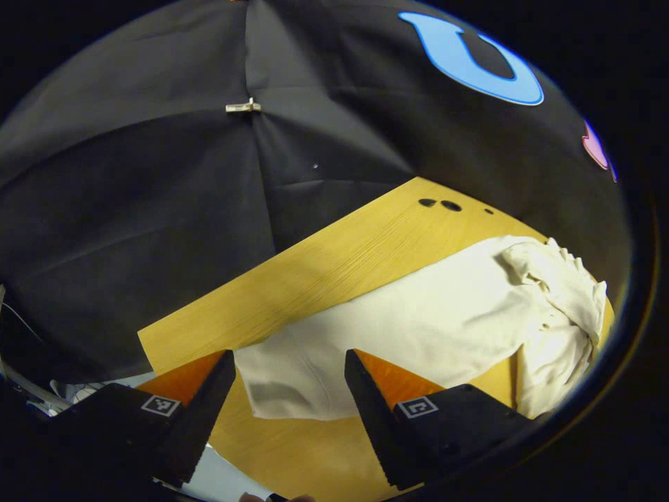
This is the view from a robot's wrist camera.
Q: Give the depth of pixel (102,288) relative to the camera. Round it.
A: The depth is 36 cm.
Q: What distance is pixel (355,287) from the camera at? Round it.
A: Depth: 27 cm.
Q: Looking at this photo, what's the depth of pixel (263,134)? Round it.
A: Its depth is about 53 cm.
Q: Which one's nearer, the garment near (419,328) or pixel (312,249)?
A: That would be the garment near (419,328).
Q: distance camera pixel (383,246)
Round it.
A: 34 cm from the camera.
